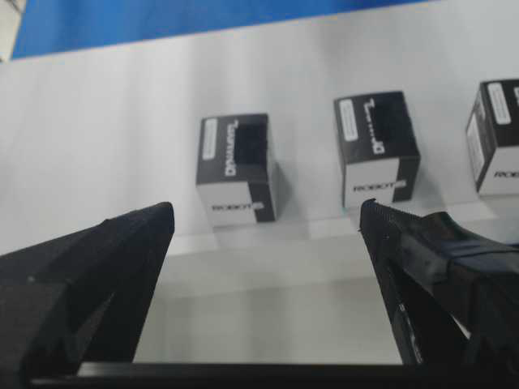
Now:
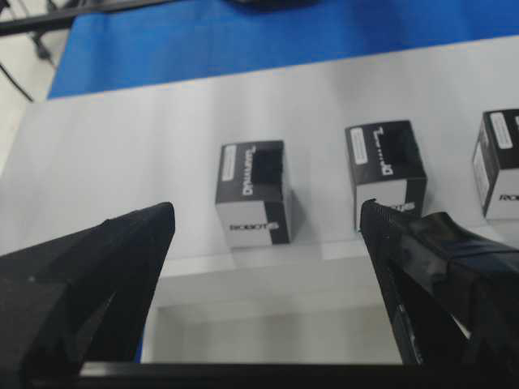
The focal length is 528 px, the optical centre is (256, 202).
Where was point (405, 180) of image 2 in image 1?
[398, 159]
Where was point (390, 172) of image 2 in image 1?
[382, 150]
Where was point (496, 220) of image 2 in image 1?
[490, 195]
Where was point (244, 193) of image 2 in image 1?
[227, 173]
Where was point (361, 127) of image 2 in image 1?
[351, 99]
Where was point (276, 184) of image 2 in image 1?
[261, 164]
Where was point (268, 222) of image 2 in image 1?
[253, 202]
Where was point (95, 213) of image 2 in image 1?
[68, 189]
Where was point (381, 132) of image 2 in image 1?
[372, 105]
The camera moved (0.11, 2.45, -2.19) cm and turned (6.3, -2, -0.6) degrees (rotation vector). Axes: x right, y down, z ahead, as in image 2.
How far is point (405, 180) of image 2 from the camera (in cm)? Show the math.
Match in image 1: (398, 159)
Lens distortion: small
Corrected for the turn = (398, 159) rotated by (-6.3, 2, 0.6) degrees = (418, 219)
Shift in y = 219 − 180 = 39 px
Pixels from centre = 219 − 202 = 17 px
Depth = (focal length × move down − pixels from centre × move ahead) / shift = (528 × 2.45 − 17 × (-2.19)) / 39 = (1293.6 − (-37.23)) / 39 = 1330.83 / 39 = 34.1 cm
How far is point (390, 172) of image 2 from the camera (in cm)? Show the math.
Match in image 1: (382, 150)
Lens distortion: small
Corrected for the turn = (382, 150) rotated by (-6.3, 2, 0.6) degrees = (401, 209)
Shift in y = 209 − 172 = 37 px
Pixels from centre = 209 − 202 = 7 px
Depth = (focal length × move down − pixels from centre × move ahead) / shift = (528 × 2.45 − 7 × (-2.19)) / 37 = (1293.6 − (-15.33)) / 37 = 1308.93 / 37 = 35.4 cm
